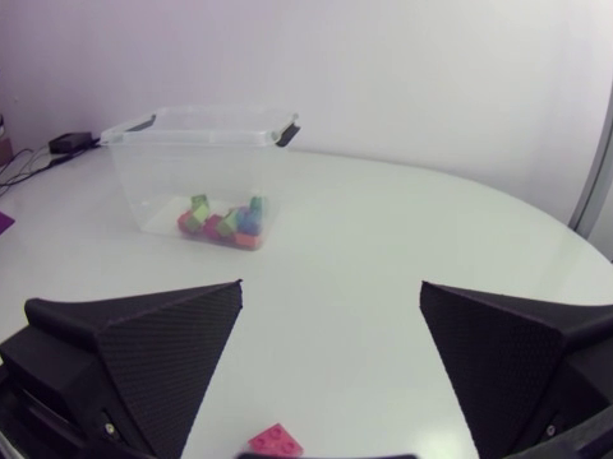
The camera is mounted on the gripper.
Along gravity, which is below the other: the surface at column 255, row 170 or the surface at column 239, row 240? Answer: the surface at column 239, row 240
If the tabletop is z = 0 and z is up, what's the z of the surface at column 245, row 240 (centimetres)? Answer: around 1.8 cm
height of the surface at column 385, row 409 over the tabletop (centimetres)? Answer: around 0.0 cm
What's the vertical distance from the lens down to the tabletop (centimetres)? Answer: around 26.5 cm
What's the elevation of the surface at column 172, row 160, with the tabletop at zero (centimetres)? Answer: around 13.9 cm
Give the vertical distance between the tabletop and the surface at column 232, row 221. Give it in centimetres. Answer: around 5.0 cm
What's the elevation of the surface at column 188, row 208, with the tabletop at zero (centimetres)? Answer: around 6.4 cm
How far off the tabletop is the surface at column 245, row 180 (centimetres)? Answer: around 11.8 cm
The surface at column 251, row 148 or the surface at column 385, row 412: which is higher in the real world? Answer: the surface at column 251, row 148
